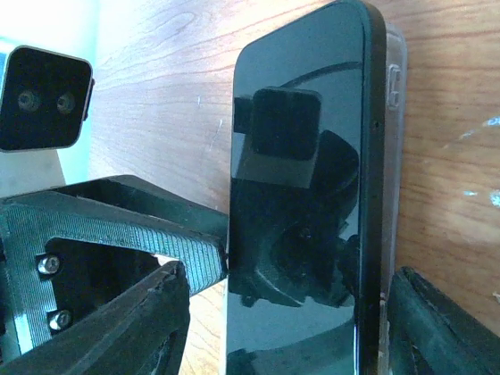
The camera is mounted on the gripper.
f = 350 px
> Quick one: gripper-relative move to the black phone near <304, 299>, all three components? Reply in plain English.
0.4 centimeters right, 1.0 centimeters down and 0.1 centimeters forward from the fingertips.
